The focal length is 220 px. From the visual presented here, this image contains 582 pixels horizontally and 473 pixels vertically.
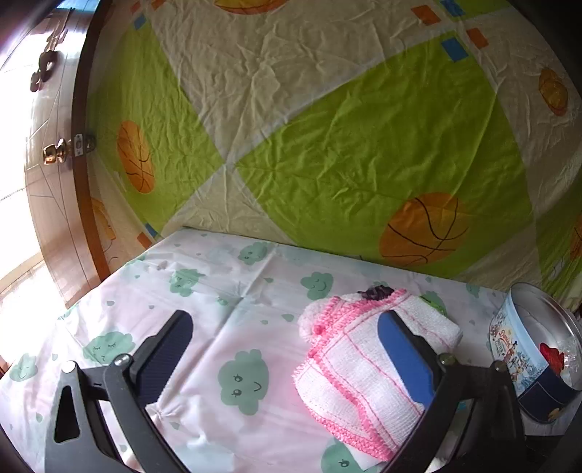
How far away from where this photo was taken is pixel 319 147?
0.877 feet

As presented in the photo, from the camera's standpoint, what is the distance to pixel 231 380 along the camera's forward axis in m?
0.168

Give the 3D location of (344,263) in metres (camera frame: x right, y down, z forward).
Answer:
(0.099, 0.024, 0.358)

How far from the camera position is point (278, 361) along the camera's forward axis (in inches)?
7.62

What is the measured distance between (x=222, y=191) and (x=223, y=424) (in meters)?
0.319

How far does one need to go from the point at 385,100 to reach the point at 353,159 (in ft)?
0.311

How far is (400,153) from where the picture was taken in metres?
0.240

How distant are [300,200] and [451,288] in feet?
1.010

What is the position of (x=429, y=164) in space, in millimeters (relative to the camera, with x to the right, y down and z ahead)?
(192, -112, 234)

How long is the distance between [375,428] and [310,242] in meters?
0.296

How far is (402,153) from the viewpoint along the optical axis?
0.787 ft

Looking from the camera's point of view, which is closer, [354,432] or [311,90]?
[354,432]

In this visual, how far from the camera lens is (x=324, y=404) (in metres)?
0.128

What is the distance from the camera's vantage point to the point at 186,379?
0.527 ft

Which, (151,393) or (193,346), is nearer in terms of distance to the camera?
(151,393)

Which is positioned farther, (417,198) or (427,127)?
(417,198)

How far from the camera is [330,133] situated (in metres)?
0.255
